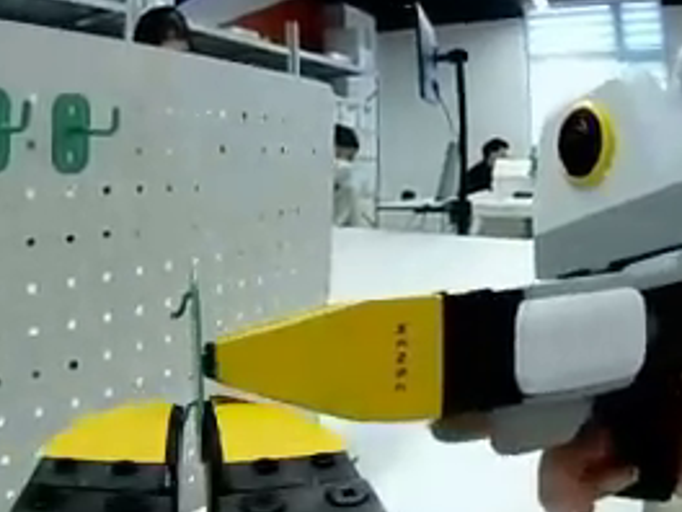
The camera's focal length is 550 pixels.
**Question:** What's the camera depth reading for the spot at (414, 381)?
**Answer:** Looks like 10.6 centimetres.

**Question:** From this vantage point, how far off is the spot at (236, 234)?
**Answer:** That's 40.7 centimetres.

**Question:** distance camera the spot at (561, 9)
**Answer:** Close to 526.7 centimetres.

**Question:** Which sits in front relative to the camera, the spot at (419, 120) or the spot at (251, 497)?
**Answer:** Going with the spot at (251, 497).

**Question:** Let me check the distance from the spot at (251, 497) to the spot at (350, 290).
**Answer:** Looks like 115.9 centimetres.

